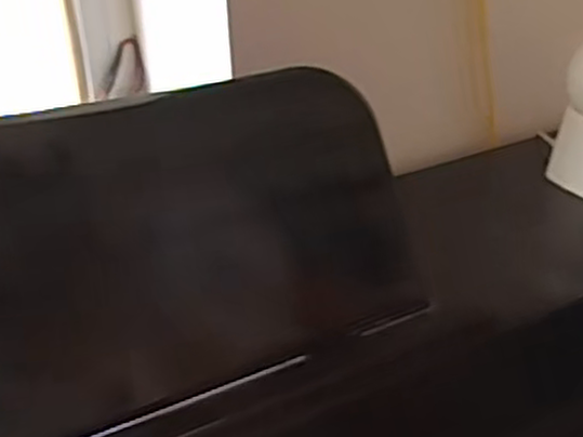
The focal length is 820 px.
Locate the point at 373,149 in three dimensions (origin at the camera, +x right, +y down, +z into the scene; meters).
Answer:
(0.079, -0.065, 0.773)

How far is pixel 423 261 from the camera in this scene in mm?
778

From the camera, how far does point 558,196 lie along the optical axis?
68.2 centimetres

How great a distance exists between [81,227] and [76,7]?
24.7cm

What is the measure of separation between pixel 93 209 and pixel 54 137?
85mm

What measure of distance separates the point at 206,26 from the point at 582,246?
1.271ft

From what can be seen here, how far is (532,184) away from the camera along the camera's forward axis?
0.75 m

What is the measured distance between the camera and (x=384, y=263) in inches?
31.70

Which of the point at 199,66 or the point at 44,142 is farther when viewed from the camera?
the point at 44,142

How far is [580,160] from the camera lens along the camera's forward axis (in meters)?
0.65

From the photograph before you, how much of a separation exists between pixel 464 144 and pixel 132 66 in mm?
321

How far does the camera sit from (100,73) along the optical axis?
2.543 ft

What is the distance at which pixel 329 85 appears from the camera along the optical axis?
2.518ft

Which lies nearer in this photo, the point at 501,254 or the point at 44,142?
the point at 501,254

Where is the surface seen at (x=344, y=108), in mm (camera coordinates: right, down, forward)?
(51, -103, 770)

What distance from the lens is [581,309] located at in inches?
26.64

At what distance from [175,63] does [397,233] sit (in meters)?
0.26

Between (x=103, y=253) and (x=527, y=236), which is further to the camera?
(x=103, y=253)

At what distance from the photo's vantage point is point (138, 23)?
30.33 inches

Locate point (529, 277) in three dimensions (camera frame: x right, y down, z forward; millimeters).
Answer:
(220, 54, 741)

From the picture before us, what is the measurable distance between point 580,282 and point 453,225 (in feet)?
0.44
